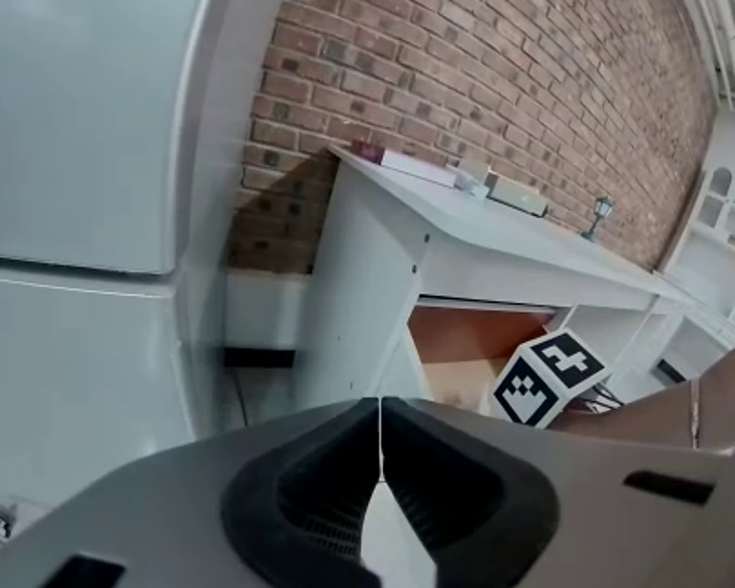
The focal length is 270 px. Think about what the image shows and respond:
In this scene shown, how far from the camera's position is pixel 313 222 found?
73.6cm

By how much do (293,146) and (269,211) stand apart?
180mm

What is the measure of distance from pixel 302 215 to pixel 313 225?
0.045m

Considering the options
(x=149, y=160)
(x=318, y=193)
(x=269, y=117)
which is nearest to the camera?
(x=149, y=160)

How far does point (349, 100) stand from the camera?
580mm

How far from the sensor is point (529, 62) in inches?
24.43

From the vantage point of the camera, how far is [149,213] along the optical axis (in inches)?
3.80

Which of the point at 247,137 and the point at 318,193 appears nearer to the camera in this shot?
the point at 247,137

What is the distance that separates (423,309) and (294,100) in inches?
22.75

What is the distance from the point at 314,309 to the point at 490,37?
3.033ft

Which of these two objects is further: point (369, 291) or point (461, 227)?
point (369, 291)

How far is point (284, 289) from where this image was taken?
81.4cm

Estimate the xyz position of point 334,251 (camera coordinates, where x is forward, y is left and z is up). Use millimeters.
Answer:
(559, 68, 88)

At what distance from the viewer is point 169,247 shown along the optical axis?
0.110 m

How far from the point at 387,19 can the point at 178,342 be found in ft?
2.583

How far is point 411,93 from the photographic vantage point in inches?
23.87

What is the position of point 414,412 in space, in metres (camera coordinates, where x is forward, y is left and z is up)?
(0.089, -0.016, -0.040)

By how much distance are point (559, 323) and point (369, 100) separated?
0.653m

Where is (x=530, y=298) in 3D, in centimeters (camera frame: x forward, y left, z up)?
(32.5, -21.2, -0.9)

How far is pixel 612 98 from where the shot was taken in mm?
772

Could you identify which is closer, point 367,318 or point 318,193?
point 367,318

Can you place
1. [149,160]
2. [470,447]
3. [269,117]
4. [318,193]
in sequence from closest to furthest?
1. [470,447]
2. [149,160]
3. [269,117]
4. [318,193]

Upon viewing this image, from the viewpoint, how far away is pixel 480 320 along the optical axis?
35.2cm
